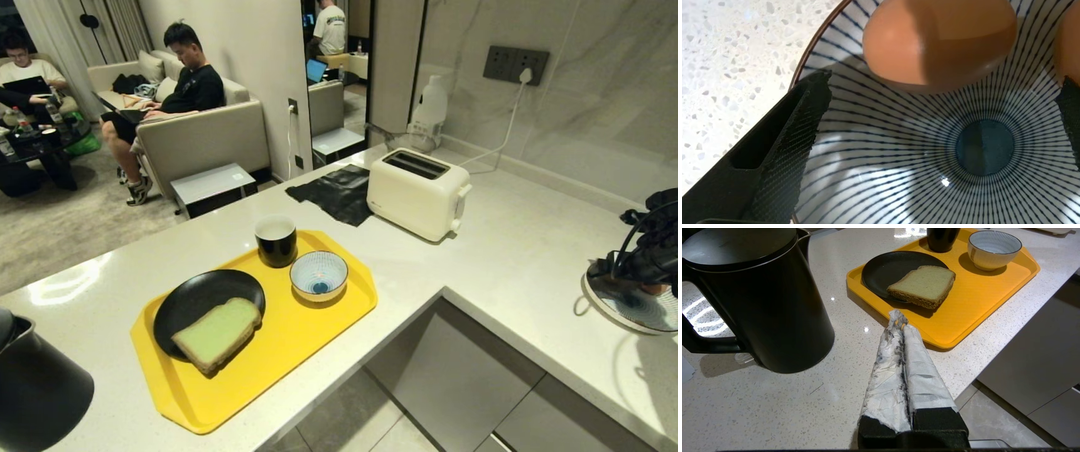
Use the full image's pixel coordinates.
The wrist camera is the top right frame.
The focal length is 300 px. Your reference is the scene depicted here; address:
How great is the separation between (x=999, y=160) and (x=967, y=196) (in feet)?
0.083

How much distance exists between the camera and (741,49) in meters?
0.149

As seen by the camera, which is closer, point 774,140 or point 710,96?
point 774,140

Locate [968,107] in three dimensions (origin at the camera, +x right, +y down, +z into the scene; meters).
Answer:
(0.044, -0.003, 0.149)

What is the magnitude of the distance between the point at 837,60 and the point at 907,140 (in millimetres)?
53

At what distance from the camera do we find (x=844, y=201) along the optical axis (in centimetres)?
14.6

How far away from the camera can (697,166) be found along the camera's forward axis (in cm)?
16.4

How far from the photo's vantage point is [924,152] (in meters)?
0.157

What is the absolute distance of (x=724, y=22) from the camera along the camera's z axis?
14.6 cm

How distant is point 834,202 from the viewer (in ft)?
0.474

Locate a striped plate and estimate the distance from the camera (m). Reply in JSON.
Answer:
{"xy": [895, 178], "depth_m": 0.157}

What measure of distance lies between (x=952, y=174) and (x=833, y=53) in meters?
0.086

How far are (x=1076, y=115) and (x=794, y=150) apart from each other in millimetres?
93

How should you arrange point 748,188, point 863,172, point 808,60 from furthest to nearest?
point 863,172 > point 808,60 > point 748,188

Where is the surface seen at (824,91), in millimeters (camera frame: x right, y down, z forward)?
(-21, -8, 119)

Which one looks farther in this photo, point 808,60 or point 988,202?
point 988,202

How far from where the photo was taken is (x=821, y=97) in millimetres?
116

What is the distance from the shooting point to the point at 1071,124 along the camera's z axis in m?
0.101
